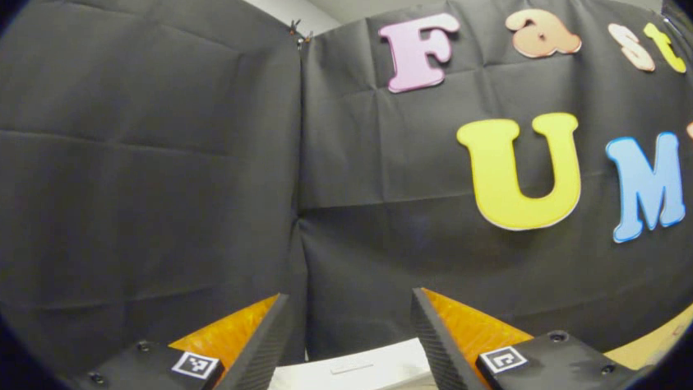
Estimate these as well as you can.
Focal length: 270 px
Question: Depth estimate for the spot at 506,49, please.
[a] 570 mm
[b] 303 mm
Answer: [a]

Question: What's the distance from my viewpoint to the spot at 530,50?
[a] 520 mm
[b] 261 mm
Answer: [a]

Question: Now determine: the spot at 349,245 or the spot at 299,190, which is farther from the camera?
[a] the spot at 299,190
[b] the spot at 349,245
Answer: [a]

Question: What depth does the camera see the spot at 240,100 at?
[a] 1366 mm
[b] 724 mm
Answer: [b]

